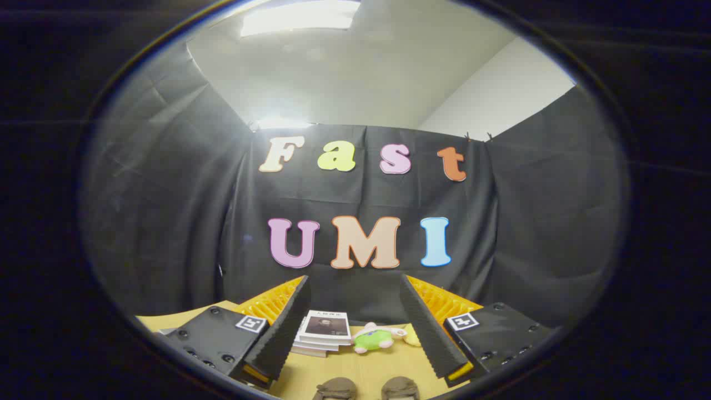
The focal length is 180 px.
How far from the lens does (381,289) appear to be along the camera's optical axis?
2.868 feet

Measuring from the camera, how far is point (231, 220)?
95.7 cm

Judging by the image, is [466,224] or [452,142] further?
[452,142]

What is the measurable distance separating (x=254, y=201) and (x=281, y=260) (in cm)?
46.2

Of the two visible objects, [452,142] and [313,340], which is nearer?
[313,340]

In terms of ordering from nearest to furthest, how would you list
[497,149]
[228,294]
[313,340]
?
[313,340]
[228,294]
[497,149]

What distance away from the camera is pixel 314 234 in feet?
3.197

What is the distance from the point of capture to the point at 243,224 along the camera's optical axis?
3.202 ft

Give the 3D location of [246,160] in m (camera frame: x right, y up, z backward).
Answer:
(-0.857, 0.402, -1.156)

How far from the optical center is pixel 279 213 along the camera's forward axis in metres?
1.013

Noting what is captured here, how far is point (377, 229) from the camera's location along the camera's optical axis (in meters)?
0.979

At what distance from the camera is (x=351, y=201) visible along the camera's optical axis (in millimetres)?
1034

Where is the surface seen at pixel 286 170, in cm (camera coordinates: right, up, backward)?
(-48.2, 27.6, -110.9)

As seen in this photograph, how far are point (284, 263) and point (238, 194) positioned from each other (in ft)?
2.018

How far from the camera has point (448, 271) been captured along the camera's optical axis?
87.1 centimetres

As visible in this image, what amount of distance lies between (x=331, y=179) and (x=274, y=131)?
29.34 inches

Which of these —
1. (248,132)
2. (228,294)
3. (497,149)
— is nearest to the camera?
(228,294)

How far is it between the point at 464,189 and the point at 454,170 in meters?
0.166

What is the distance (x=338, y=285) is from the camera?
0.890 meters

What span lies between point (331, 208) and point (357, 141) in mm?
569

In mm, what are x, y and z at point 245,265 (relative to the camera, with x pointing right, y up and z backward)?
(-682, -404, -886)

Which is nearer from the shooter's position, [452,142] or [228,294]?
[228,294]

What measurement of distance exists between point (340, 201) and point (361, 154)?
1.302ft
